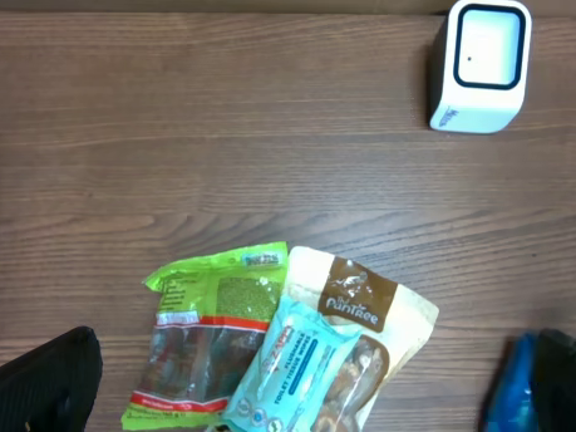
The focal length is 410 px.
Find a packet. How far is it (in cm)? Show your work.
Location: (275, 405)
Edges: (255, 358), (325, 393)
Span in pixels = √((325 − 255)² + (393 − 358)²) = 78 px
Physical span ≈ 6.7 cm
Depth = focal length × physical span ÷ span in pixels = 410 × 6.7 ÷ 78 = 35.2 cm
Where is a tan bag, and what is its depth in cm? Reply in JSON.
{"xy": [330, 283], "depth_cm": 41.3}
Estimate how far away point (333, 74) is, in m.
0.490
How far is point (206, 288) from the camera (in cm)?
38.0
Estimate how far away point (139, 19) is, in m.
0.493
